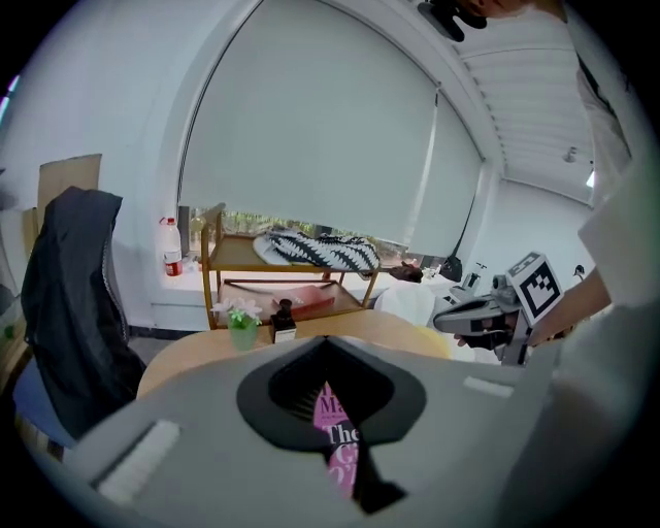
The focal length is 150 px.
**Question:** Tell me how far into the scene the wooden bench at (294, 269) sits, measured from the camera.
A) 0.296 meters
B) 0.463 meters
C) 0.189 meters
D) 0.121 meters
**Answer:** B

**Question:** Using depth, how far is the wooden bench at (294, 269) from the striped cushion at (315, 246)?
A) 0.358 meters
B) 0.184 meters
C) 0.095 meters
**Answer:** C

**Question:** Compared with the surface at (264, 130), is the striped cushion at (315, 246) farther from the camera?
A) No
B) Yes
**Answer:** A

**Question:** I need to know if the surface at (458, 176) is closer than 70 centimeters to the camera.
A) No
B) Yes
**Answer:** A

